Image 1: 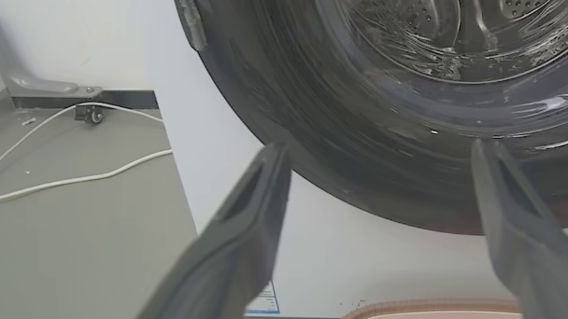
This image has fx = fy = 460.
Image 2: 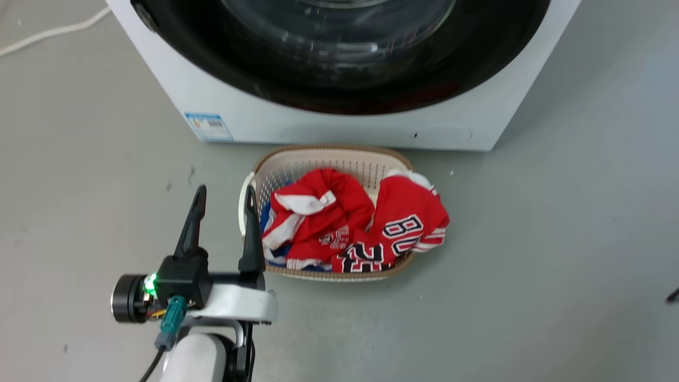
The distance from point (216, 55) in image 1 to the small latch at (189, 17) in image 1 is 3.5 cm.
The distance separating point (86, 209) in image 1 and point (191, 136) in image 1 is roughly 55.2 cm.
